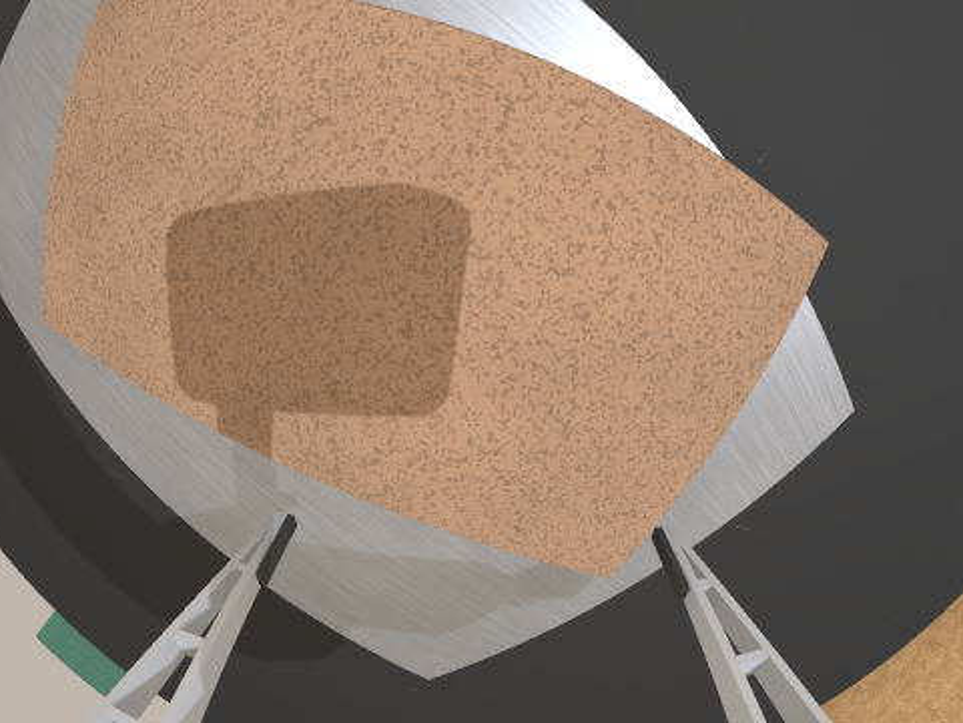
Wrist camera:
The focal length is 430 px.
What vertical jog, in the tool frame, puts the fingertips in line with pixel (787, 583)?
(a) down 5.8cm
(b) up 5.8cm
a
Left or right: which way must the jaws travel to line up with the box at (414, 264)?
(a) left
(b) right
a
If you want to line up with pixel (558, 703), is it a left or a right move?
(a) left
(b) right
b
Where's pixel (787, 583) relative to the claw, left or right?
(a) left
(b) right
b
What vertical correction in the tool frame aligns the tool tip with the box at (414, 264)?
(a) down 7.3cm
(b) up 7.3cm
b
